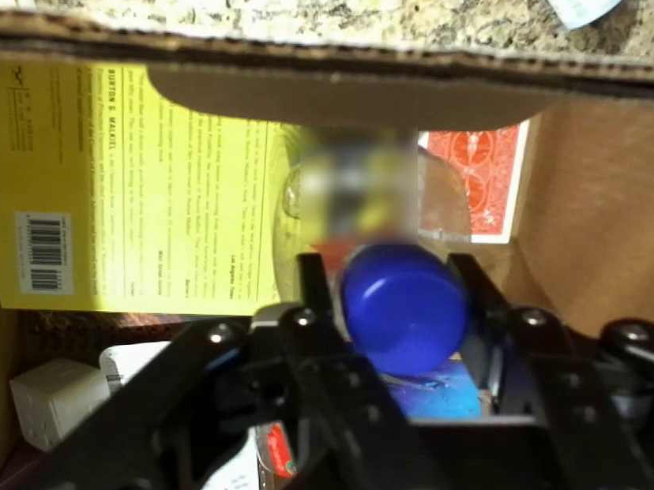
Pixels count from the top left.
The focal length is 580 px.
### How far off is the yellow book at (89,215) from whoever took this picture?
~29.4 cm

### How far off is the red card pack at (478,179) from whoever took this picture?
~35.2 cm

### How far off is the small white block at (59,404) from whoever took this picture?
~30.8 cm

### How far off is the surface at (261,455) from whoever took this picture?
~38.7 cm

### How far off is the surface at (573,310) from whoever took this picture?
~32.3 cm

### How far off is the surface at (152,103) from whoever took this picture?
~28.3 cm

